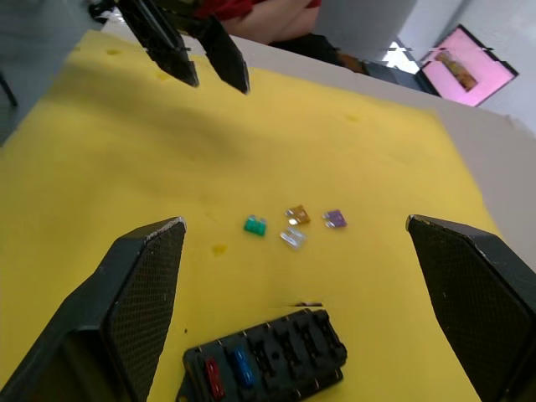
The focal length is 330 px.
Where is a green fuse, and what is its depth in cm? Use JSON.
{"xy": [255, 226], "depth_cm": 27.1}
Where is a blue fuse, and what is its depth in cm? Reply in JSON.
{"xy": [239, 359], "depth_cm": 17.8}
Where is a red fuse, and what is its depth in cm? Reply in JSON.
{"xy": [211, 366], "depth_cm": 17.2}
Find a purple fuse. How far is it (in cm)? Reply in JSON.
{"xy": [333, 218], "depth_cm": 30.6}
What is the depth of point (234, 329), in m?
0.220
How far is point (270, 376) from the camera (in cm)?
18.0
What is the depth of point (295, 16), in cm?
83.0
